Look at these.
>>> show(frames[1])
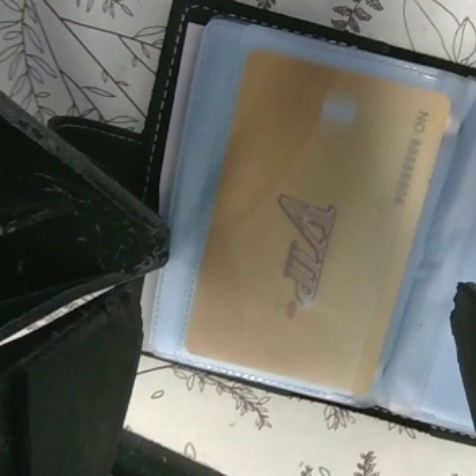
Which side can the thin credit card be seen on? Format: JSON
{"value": "right"}
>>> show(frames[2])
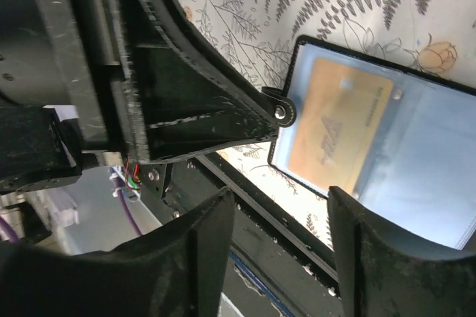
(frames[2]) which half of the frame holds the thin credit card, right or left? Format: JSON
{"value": "right"}
